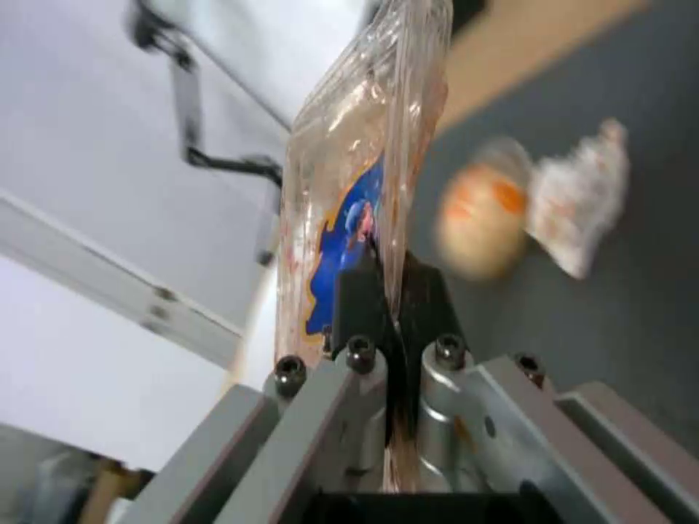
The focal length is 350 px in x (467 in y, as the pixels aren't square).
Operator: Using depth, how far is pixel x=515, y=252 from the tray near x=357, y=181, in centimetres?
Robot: I get 21.0 cm.
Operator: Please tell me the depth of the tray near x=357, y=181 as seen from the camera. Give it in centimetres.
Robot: It's 14.9 cm away.
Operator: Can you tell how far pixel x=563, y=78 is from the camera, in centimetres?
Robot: It's 34.9 cm away.
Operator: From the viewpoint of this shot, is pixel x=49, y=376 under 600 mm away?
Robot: No
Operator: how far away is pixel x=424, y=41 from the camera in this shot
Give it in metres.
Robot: Roughly 0.125 m from the viewpoint.
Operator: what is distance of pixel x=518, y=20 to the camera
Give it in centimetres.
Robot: Around 44.1 cm.
